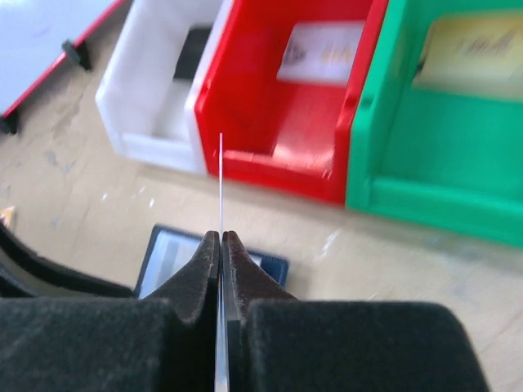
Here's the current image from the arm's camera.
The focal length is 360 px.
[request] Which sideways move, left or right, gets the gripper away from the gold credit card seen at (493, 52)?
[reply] left
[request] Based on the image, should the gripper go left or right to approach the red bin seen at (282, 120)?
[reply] right
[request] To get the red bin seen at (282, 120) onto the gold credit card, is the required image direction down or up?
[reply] up
